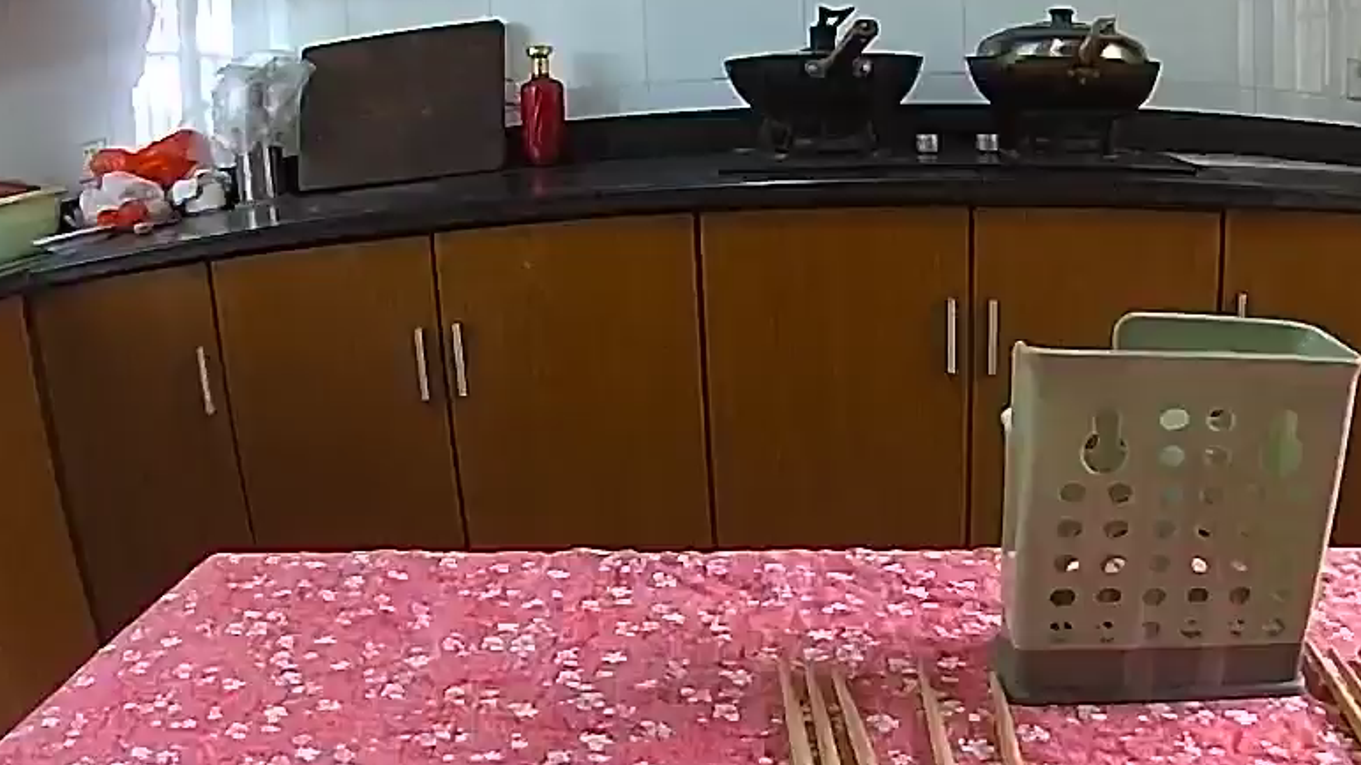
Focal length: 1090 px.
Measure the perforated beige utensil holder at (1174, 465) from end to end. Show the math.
Physical size ≈ 15.8 cm
Edge pixels: (1171, 699), (1188, 314)
Apparent size = √((1188 - 1171)² + (699 - 314)²) = 385 px
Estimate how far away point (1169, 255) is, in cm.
148.8
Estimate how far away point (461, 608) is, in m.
0.513
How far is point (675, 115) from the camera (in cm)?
192.3
